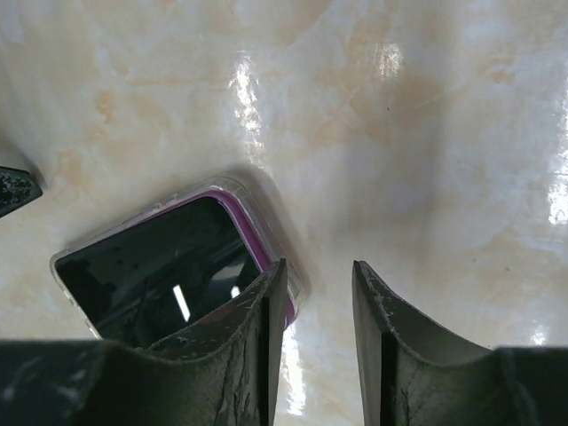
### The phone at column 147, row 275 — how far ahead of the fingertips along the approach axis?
2.3 cm.

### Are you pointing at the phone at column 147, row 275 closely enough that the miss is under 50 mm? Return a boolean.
False

